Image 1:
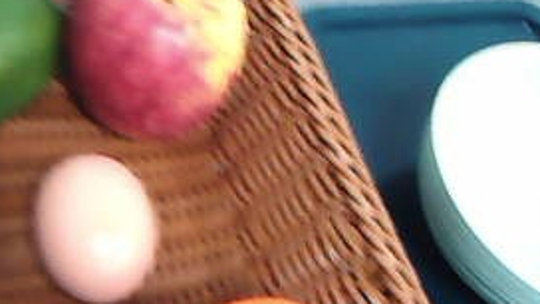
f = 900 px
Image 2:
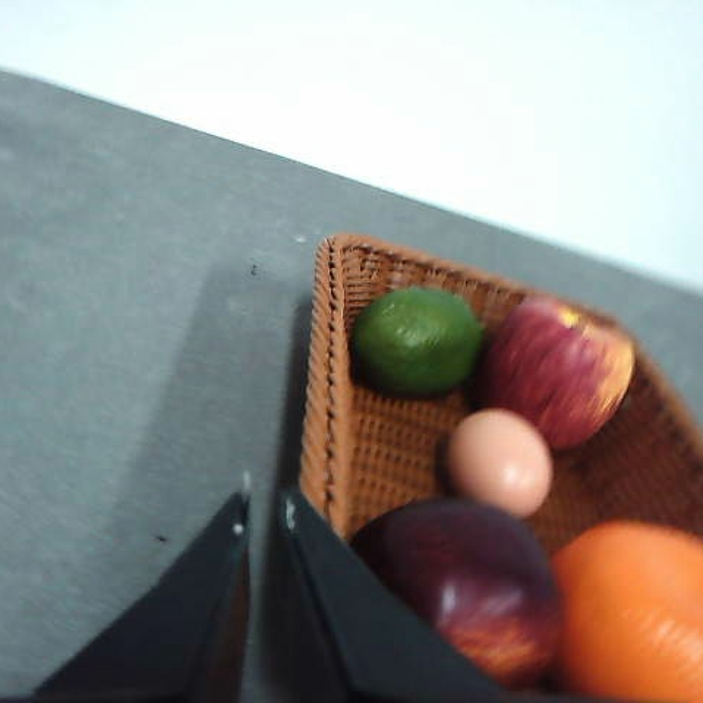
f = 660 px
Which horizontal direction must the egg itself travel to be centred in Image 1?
right
